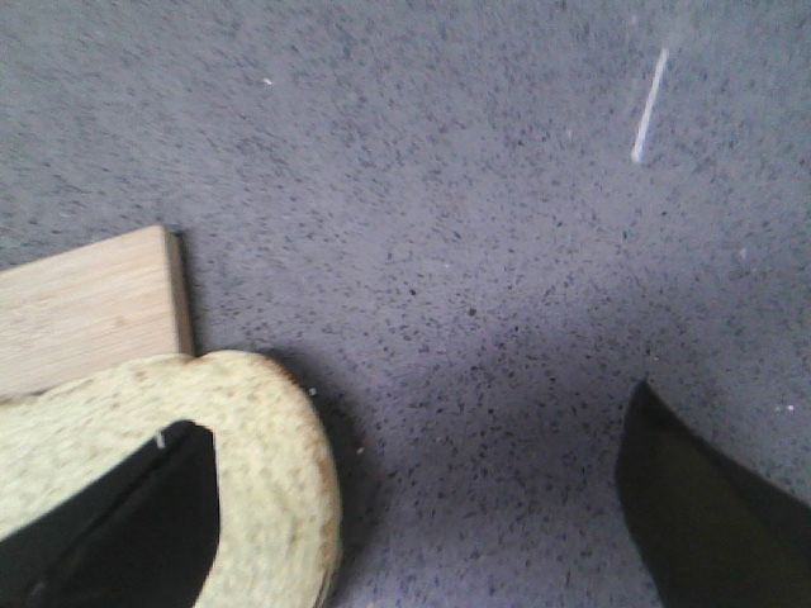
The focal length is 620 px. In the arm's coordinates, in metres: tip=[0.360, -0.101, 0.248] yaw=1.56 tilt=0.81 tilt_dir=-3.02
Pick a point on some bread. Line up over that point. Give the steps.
Bread: pixel (63, 436)
Spot straight below the gripper: (465, 522)
Error right in the picture ≈ -0.142 m
Error up in the picture ≈ 0.030 m
Picture right, in the arm's axes = (cos(yaw), sin(yaw)) = (cos(1.56), sin(1.56)) = (0.011, 1.000)
Picture up, in the arm's axes = (-sin(yaw), cos(yaw)) = (-1.000, 0.011)
Move = error right * picture right + error up * picture up = -0.142 * (0.011, 1.000) + 0.030 * (-1.000, 0.011) = (-0.032, -0.142) m
Target = tip + move = (0.360, -0.101) + (-0.032, -0.142) = (0.328, -0.243) m
Distance to move = sqrt((-0.032)^2 + (-0.142)^2) = 0.146 m
Lined up before the move (within 0.02 m)? 0.146 >= 0.02, so no
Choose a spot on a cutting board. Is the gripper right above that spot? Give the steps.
Cutting board: pixel (99, 304)
Spot straight below the gripper: (465, 522)
Error right in the picture ≈ -0.149 m
Error up in the picture ≈ 0.089 m
Picture right, in the arm's axes = (cos(yaw), sin(yaw)) = (cos(1.56), sin(1.56)) = (0.011, 1.000)
Picture up, in the arm's axes = (-sin(yaw), cos(yaw)) = (-1.000, 0.011)
Move = error right * picture right + error up * picture up = -0.149 * (0.011, 1.000) + 0.089 * (-1.000, 0.011) = (-0.091, -0.148) m
Target = tip + move = (0.360, -0.101) + (-0.091, -0.148) = (0.269, -0.249) m
Distance to move = sqrt((-0.091)^2 + (-0.148)^2) = 0.174 m
Lined up (within 0.02 m)? 0.174 >= 0.02, so no
